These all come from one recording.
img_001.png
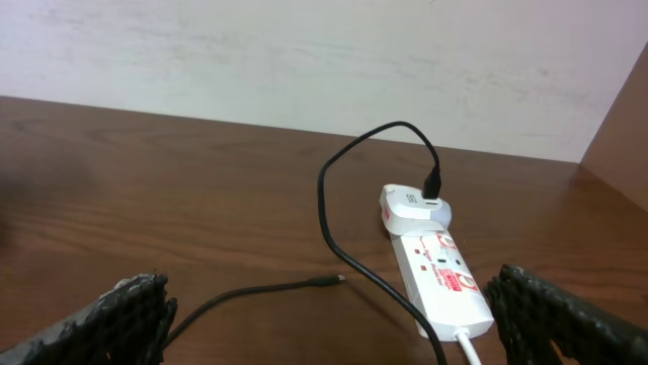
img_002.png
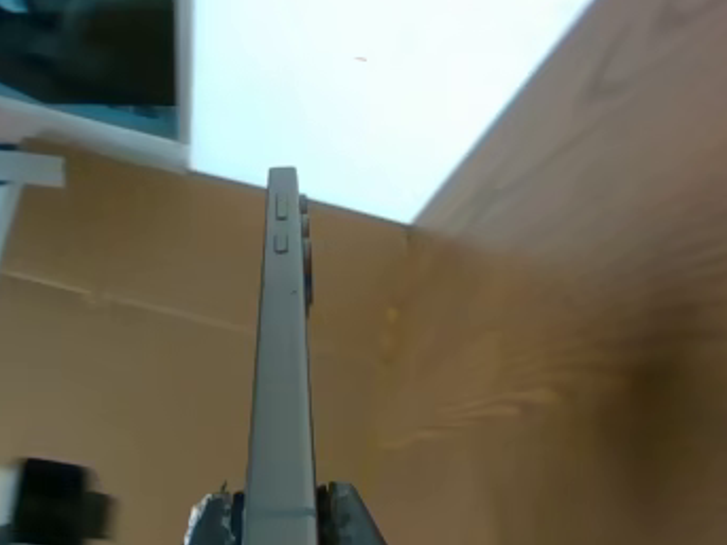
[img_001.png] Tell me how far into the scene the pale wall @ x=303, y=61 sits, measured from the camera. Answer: ~544 millimetres.
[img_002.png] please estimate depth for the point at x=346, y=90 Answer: ~788 millimetres.
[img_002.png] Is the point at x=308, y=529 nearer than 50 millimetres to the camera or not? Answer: No.
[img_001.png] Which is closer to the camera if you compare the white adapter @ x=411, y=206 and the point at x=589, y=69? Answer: The white adapter @ x=411, y=206.
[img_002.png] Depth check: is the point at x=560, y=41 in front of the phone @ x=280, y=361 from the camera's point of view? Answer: No.
